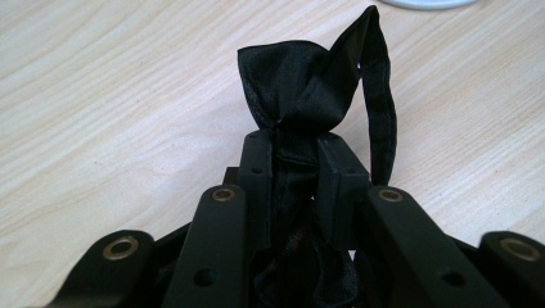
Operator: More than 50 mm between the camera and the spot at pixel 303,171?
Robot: Yes.
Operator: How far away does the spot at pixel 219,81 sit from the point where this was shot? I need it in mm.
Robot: 181 mm.
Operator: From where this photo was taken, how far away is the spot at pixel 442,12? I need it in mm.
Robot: 177 mm.
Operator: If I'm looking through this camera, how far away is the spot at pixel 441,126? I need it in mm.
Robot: 164 mm.
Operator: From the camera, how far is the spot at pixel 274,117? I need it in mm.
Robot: 109 mm.
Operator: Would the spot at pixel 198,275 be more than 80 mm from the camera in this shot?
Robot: No.
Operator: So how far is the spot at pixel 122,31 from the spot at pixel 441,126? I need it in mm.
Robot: 219 mm.
